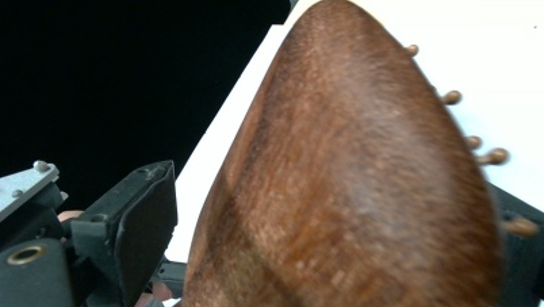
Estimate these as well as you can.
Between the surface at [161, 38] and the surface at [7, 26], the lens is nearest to the surface at [7, 26].
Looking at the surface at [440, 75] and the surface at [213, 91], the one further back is the surface at [213, 91].
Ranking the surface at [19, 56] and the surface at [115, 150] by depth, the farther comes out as the surface at [115, 150].
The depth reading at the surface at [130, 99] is 1108 mm.
